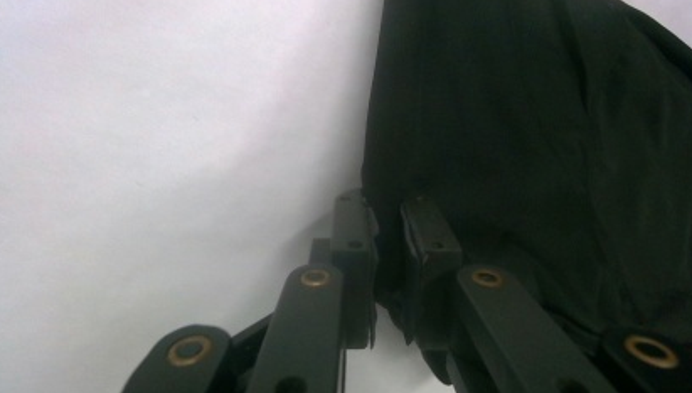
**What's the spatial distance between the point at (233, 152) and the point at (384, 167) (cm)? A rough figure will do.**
Roughly 5 cm.

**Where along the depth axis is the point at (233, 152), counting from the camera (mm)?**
Close to 115 mm.

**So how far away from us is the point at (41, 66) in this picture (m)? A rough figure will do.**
Depth: 0.10 m.

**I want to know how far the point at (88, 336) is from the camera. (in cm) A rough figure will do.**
About 9 cm.

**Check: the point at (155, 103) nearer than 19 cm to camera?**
yep

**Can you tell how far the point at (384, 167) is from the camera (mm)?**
Maybe 125 mm.

